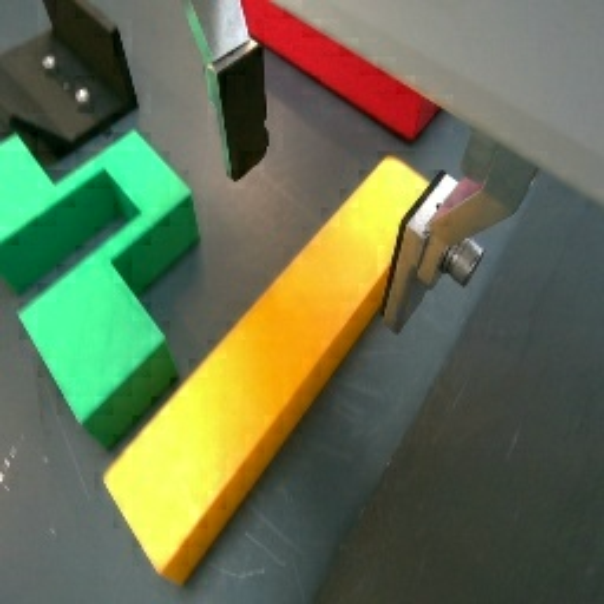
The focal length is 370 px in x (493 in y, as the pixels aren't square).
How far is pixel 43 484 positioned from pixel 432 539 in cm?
17.6

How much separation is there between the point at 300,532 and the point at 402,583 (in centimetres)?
5.1

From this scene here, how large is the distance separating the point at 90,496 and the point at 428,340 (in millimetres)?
186

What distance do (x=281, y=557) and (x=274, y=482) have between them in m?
0.03

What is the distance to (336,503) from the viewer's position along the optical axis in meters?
0.17

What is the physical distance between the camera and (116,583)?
0.16 m

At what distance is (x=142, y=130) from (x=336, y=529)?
0.835ft

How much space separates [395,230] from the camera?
0.656 feet

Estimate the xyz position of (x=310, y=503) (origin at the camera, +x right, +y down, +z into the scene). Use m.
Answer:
(0.007, 0.072, 0.174)

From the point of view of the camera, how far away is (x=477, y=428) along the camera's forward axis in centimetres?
15.7

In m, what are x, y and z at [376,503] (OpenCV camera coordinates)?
(0.036, 0.068, 0.164)

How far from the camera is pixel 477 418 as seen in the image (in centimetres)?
16.0

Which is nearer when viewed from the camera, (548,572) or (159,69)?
(548,572)

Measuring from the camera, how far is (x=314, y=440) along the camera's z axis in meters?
0.19

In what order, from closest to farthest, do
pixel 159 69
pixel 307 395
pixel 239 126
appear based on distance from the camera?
1. pixel 239 126
2. pixel 307 395
3. pixel 159 69

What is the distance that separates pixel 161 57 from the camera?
0.33 m

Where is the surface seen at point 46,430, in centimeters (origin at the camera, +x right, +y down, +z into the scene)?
(-12.7, 4.9, 18.5)

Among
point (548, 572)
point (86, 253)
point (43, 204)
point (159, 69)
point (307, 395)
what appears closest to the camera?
point (548, 572)

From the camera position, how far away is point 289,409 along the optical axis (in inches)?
6.40

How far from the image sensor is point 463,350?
0.20m

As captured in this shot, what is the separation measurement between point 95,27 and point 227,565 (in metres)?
0.28

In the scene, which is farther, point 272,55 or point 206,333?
point 272,55
